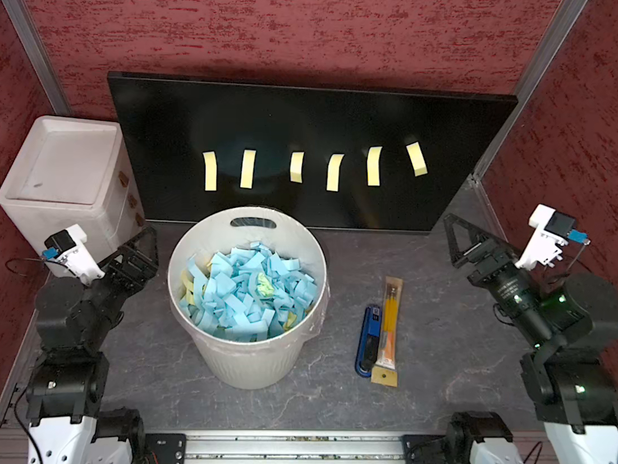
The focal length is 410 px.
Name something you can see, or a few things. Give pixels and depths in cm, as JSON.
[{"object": "orange handled scraper", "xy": [385, 373], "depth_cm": 84.5}, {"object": "aluminium mounting rail", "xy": [216, 458], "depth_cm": 76.7}, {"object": "blue utility knife", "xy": [367, 349], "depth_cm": 85.9}]
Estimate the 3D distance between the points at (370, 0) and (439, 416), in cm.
87.0
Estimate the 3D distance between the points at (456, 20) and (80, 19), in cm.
84.9
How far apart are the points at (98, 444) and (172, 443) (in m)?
0.173
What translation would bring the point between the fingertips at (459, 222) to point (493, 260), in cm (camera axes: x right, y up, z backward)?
0.4, -4.7, 8.8
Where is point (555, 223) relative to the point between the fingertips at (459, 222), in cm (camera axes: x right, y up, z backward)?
8.0, 0.3, 9.7
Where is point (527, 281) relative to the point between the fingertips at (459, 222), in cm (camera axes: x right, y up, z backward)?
4.7, -7.5, 9.3
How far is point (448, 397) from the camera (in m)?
0.825
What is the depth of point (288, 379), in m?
0.847
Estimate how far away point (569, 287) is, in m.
0.456
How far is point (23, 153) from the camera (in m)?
0.873
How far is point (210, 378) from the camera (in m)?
0.847
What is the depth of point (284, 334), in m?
0.601
